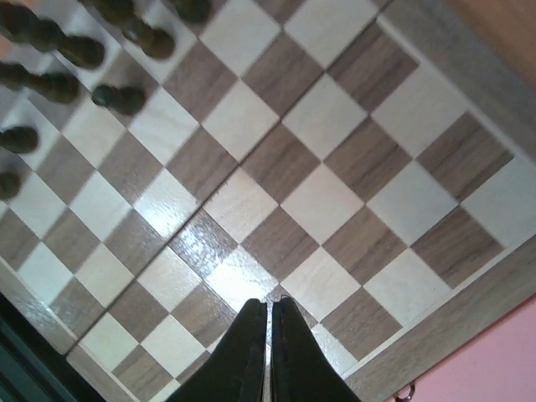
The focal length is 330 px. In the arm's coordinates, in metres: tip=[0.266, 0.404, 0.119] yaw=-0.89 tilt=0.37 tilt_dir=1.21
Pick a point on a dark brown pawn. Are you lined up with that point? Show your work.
Dark brown pawn: at (21, 25)
Spot straight below the gripper: (301, 247)
Gap right in the picture ≈ -0.108 m
Gap up in the picture ≈ 0.097 m
Picture right, in the arm's axes = (cos(yaw), sin(yaw)) = (cos(-0.89), sin(-0.89)) = (0.629, -0.777)
Picture up, in the arm's axes = (-sin(yaw), cos(yaw)) = (0.777, 0.629)
Move = gap right × picture right + gap up × picture up = -0.108 × (0.629, -0.777) + 0.097 × (0.777, 0.629) = (0.007, 0.145) m
New position = tip + move = (0.266, 0.404) + (0.007, 0.145) = (0.273, 0.549) m
Length of the move = √(0.007² + 0.145²) = 0.145 m
Lined up (within 0.02 m)? 0.145 ≥ 0.02, so no
